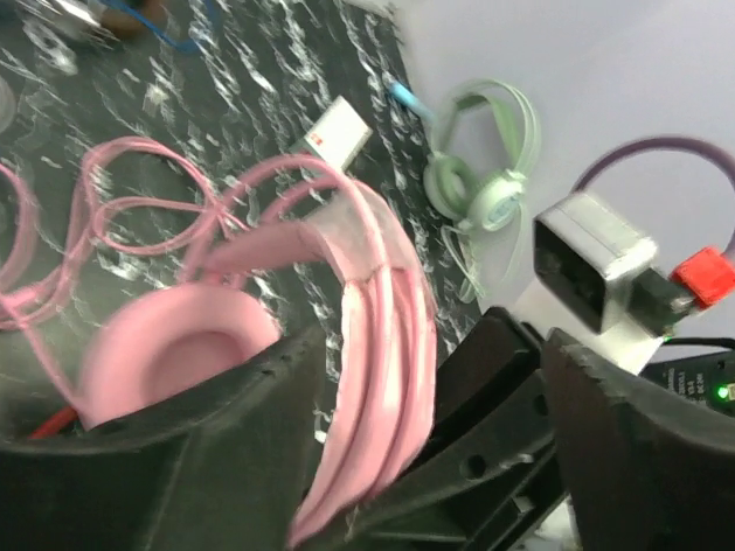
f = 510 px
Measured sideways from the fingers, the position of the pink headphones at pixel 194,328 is 3.8 in left.
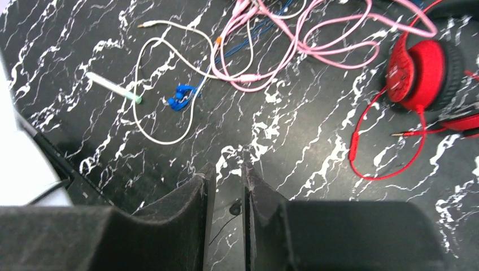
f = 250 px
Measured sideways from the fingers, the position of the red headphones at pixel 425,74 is 8.7 in right.
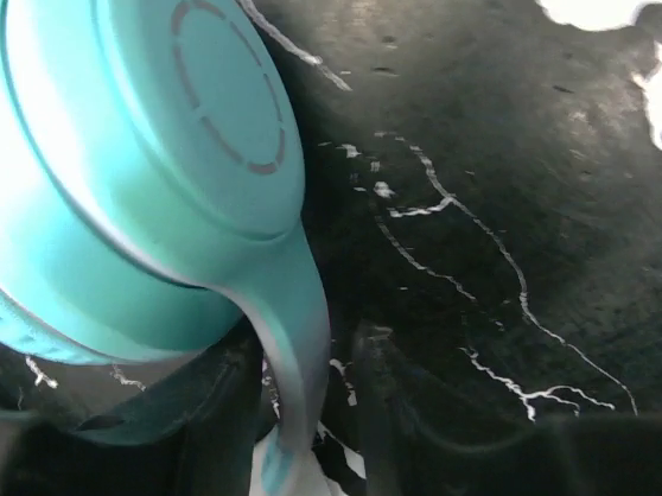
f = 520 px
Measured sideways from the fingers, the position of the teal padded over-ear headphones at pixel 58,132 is 1.6 in left.
